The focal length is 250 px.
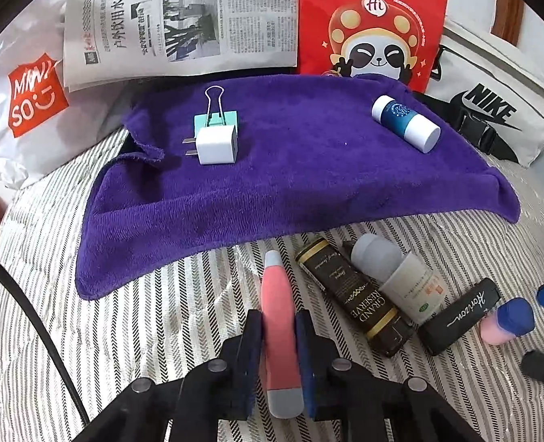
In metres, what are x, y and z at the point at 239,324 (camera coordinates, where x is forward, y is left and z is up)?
(0.120, 0.017, -0.053)

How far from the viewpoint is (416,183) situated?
0.143 metres

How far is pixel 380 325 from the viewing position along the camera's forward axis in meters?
0.108

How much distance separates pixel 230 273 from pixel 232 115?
15.5cm

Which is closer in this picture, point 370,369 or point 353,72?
point 370,369

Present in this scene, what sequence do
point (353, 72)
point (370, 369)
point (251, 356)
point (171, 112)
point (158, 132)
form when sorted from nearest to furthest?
point (251, 356) < point (370, 369) < point (158, 132) < point (171, 112) < point (353, 72)

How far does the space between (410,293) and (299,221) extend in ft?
0.246

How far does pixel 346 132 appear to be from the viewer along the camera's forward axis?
235 mm

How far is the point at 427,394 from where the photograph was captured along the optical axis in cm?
5.1

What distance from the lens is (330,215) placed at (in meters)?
0.149

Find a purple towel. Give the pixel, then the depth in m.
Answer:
(302,168), 0.193 m

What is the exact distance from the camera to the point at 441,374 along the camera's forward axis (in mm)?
95

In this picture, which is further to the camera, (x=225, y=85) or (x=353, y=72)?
(x=353, y=72)

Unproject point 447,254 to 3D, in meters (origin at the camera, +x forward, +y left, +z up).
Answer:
(0.148, -0.128, -0.020)

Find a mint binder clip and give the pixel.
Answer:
(216,113)

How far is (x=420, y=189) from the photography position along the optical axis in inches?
5.81

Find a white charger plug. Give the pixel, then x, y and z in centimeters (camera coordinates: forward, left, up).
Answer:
[216, 144], at (18.0, 4.2, 5.8)

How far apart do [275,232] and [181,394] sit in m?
0.107

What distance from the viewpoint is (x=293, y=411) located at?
86 millimetres

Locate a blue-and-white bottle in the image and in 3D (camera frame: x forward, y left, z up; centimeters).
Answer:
[404,123], at (22.0, -13.7, 10.6)

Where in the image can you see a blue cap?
[509,322]

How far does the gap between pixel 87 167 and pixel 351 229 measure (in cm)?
28.3

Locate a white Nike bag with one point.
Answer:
(494, 102)
